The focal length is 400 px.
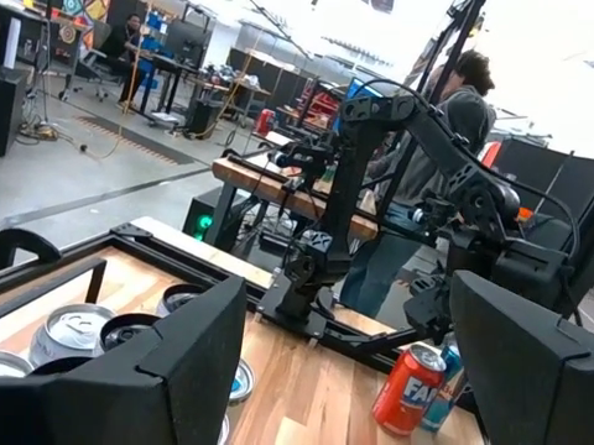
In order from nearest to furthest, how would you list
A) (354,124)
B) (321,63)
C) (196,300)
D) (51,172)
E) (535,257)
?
(196,300)
(535,257)
(354,124)
(51,172)
(321,63)

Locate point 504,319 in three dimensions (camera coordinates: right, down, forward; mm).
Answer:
(41, 19, 78)

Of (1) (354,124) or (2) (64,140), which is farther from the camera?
(2) (64,140)

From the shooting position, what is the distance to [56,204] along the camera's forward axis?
2.861 m

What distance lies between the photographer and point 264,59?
5437 millimetres

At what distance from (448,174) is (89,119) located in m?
5.658

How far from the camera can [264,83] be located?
217.95 inches

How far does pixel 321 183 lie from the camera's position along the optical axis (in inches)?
82.39

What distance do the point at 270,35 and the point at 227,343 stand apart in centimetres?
590.1

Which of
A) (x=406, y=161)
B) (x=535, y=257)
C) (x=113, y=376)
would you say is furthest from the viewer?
(x=406, y=161)

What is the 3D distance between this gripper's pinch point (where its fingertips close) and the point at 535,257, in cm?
44.4

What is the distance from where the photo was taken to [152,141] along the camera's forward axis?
5338mm

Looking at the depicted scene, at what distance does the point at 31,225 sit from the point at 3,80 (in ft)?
4.551

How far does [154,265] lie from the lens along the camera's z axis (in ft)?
2.492

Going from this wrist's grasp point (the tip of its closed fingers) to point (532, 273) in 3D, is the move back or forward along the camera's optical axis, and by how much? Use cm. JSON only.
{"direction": "forward", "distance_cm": 33.8}

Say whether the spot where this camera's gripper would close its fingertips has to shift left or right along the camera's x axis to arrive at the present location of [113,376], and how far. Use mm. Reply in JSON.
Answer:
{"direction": "left", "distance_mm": 39}

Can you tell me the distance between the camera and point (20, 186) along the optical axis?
292.5 centimetres

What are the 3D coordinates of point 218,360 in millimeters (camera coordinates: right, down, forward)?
(-17, 29, 84)

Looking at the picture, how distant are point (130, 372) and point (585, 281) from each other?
733 millimetres

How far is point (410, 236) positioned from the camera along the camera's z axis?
6.346 feet

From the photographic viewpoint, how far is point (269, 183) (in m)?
1.840

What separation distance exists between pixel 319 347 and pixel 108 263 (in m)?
0.404

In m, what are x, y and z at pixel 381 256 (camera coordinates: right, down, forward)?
(0.433, 0.174, 2.044)

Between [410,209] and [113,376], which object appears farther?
[410,209]

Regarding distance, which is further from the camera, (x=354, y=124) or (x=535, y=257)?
(x=354, y=124)

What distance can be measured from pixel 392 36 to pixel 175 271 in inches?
196.13

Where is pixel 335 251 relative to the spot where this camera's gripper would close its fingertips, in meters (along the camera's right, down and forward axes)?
(0.055, 0.030, 0.580)
